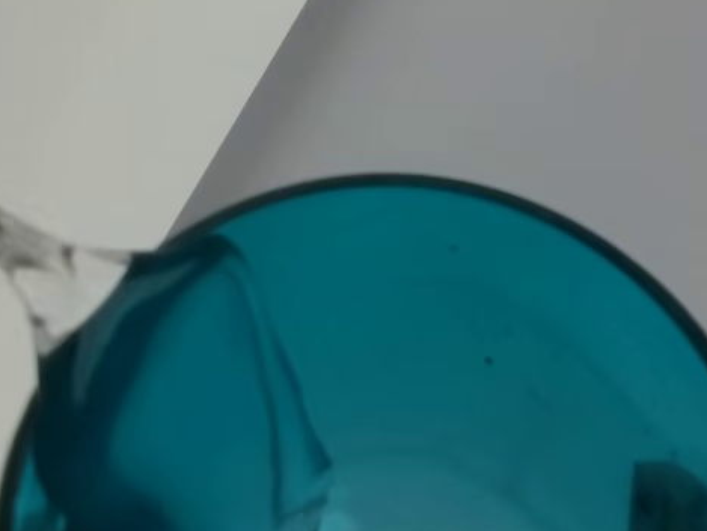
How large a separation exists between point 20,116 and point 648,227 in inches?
10.53

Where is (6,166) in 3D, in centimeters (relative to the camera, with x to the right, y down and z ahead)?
(-12.2, -3.5, 32.5)

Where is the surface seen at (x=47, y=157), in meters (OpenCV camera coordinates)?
(-0.112, -0.040, 0.340)

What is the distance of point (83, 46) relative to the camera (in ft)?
1.081

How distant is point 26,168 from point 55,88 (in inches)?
1.22

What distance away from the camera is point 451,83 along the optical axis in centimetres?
44.2

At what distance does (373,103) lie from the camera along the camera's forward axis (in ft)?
1.453

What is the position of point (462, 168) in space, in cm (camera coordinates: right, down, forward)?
(5.1, -4.6, 43.1)

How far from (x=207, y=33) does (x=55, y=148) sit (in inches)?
3.37

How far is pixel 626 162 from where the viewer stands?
1.389ft

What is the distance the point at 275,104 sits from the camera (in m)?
0.446

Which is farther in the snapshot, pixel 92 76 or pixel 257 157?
pixel 257 157

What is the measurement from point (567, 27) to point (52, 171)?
249mm

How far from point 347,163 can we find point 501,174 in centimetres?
7.3

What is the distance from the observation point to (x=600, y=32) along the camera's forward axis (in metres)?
0.441

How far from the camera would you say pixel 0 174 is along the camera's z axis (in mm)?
325

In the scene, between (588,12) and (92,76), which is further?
(588,12)

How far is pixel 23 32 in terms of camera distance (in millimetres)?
302

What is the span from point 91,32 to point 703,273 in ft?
0.897

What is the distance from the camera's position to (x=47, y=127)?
0.333 m
